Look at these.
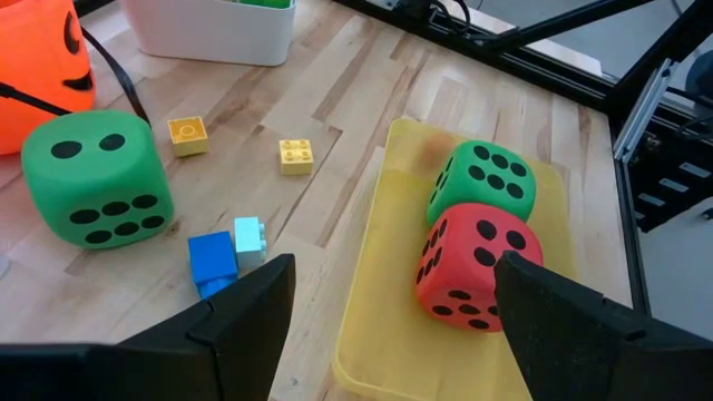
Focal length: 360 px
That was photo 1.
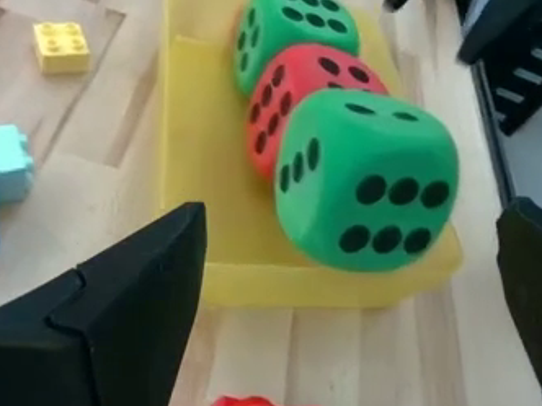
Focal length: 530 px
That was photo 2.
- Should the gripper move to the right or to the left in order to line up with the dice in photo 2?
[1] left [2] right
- 2
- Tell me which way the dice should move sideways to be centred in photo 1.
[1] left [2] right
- 2
